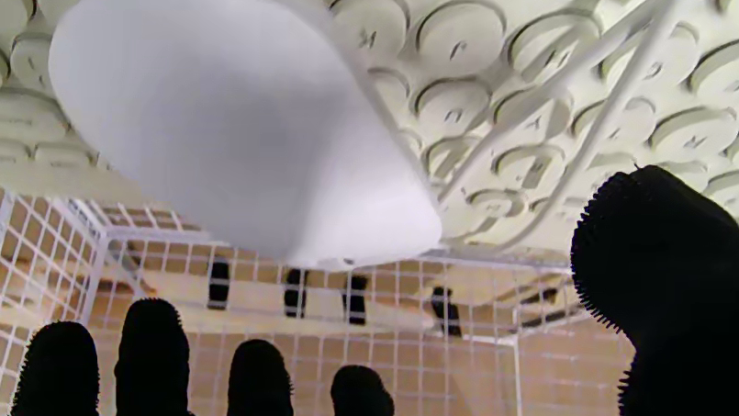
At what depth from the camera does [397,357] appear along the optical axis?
1.472 feet

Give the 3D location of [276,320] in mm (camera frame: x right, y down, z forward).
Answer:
(-86, 104, 450)

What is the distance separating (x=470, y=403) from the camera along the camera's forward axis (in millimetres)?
435

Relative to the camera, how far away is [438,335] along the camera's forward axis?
0.459 meters

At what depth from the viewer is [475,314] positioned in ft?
1.536

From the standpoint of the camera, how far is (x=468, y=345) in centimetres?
45.8

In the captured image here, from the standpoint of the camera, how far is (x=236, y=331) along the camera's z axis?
1.476 ft

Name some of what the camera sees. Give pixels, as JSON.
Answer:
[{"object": "mouse", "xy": [235, 116]}]

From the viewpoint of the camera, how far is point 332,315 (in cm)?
45.4

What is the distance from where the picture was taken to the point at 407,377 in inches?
17.36
